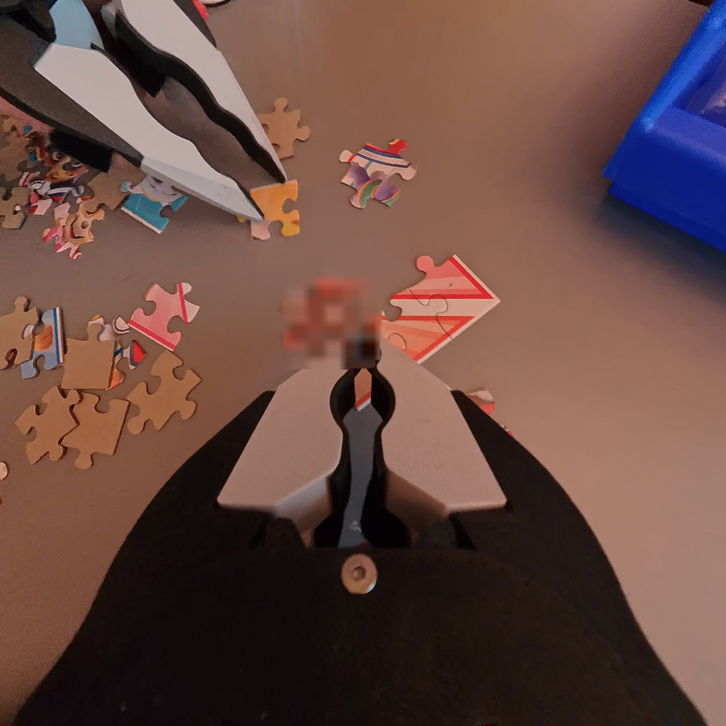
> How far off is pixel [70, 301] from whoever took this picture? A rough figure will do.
21 cm
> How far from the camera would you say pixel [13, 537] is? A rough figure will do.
18 cm
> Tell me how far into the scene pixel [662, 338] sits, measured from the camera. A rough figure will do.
15 cm
